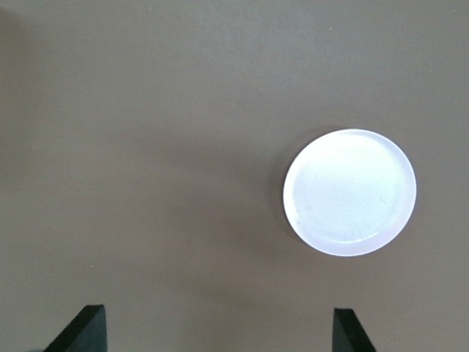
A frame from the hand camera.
> left/right distance from the fingertips to the plate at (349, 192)
A) 160 mm right
B) 160 mm left
A
> gripper pushed 800 mm where it points... still short of the plate?
A) No
B) Yes
A
